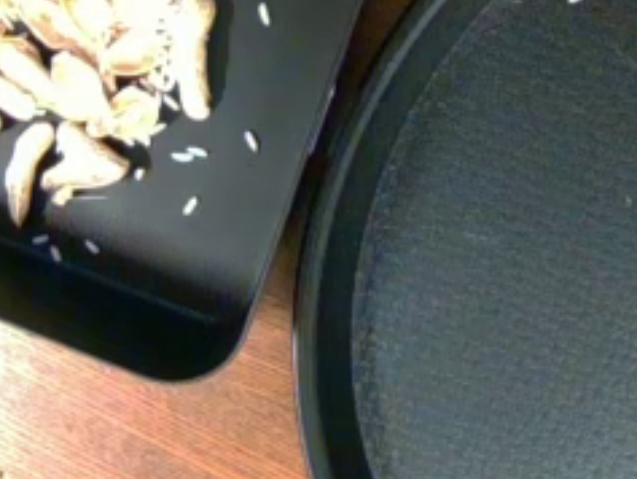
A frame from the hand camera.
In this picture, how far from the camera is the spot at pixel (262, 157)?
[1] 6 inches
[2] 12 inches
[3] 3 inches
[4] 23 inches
2
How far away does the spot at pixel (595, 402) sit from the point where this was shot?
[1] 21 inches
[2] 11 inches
2
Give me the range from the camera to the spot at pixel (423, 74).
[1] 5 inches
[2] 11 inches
2
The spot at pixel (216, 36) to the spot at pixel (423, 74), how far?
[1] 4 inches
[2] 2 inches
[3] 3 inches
3
